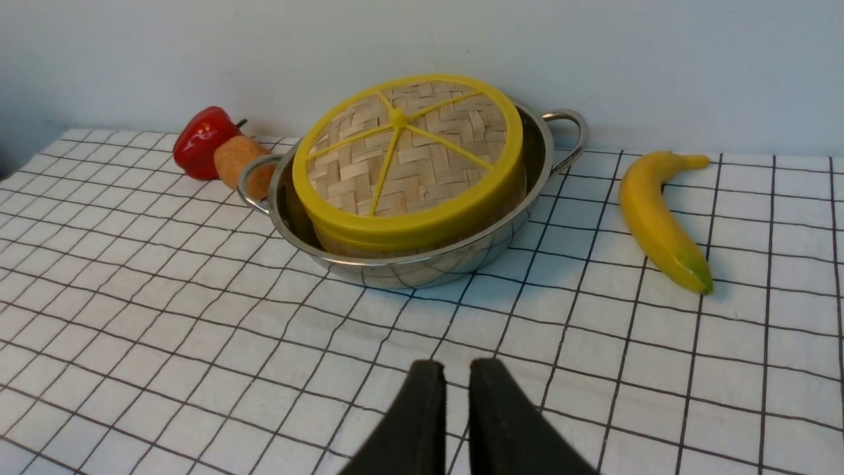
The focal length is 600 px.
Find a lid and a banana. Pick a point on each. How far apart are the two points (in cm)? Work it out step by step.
Lid: pixel (405, 157), depth ≈ 52.8 cm
Banana: pixel (669, 248), depth ≈ 49.2 cm
Gap across the image ≈ 23.3 cm
Depth gap = 52.8 - 49.2 = 3.6 cm
Straight-line distance = √(gap across the image² + depth gap²) = √(23.3² + 3.6²) = 23.6 cm
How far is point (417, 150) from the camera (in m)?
0.530
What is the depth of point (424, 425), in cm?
8.9
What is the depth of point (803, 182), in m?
0.561
